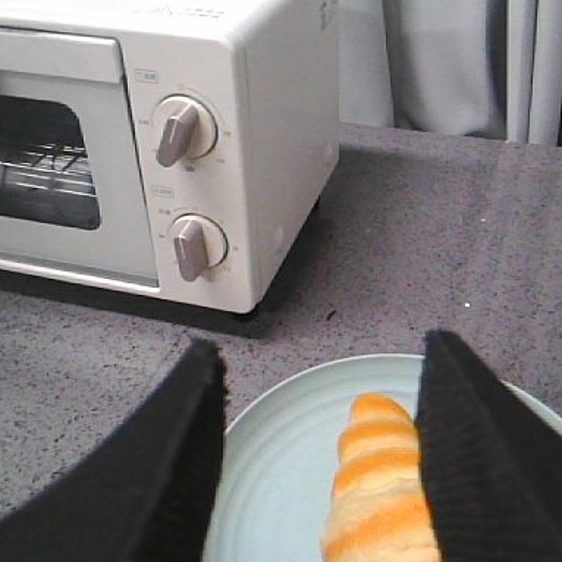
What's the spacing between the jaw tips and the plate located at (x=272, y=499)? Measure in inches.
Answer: 10.6 inches
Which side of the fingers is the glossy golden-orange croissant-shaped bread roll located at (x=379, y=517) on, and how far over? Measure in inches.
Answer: right by 0.9 inches
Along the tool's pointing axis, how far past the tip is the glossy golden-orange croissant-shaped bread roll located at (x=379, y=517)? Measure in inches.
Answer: 5.5 inches
